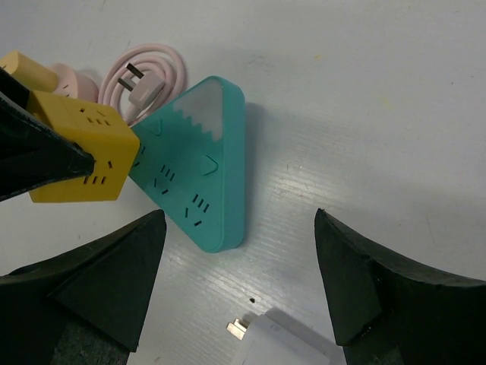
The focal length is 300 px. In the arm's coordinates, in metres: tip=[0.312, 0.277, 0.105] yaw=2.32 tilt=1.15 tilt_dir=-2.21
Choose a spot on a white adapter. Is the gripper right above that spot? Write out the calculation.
White adapter: at (285, 338)
Spot straight below the gripper: (289, 230)
Offset right in the image ≈ 0.000 m
Offset up in the image ≈ -0.074 m
Image right, in the arm's axes = (cos(yaw), sin(yaw)) = (cos(2.32), sin(2.32)) = (-0.681, 0.732)
Image up, in the arm's axes = (-sin(yaw), cos(yaw)) = (-0.732, -0.681)
Move = offset right × image right + offset up × image up = 0.000 × (-0.681, 0.732) + (-0.074) × (-0.732, -0.681) = (0.054, 0.050) m
Goal = tip + move = (0.312, 0.277) + (0.054, 0.050) = (0.366, 0.327) m
Distance to move = √(0.054² + 0.050²) = 0.074 m
Lined up (within 0.02 m)? 0.074 ≥ 0.02, so no
